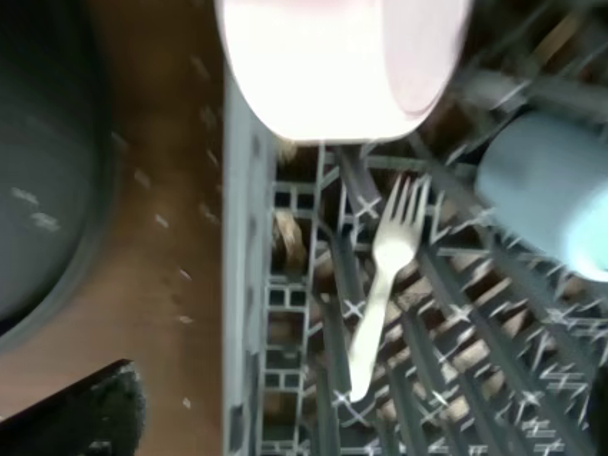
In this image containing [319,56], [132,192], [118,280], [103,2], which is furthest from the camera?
[118,280]

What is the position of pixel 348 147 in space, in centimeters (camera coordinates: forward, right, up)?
(26.0, 2.6, 4.5)

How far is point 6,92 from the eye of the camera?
268 millimetres

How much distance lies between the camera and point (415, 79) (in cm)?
17.8

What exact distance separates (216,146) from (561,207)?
0.19m

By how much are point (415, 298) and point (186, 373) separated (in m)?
0.17

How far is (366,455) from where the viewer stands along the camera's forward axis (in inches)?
13.96

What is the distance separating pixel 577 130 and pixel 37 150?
29.3 cm

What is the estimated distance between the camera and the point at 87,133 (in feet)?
0.91

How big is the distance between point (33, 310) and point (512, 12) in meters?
0.35

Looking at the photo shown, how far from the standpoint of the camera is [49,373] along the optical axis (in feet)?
1.13

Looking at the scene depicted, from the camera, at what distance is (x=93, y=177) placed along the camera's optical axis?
287 millimetres

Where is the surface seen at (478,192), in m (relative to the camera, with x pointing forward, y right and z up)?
(0.265, 0.104, 0.021)

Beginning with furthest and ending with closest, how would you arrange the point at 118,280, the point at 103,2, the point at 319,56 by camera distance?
the point at 118,280, the point at 103,2, the point at 319,56

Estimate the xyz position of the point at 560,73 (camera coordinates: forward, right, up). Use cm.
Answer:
(25.2, 14.9, 9.0)

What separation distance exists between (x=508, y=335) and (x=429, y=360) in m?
0.10

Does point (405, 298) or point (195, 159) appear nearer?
point (195, 159)

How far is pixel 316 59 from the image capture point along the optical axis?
15.3 centimetres

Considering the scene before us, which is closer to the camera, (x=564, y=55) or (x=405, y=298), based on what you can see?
(x=564, y=55)

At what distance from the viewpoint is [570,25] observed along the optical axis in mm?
248

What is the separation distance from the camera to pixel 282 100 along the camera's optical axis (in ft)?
0.55

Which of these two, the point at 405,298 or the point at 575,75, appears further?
the point at 405,298

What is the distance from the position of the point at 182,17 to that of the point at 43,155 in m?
0.11
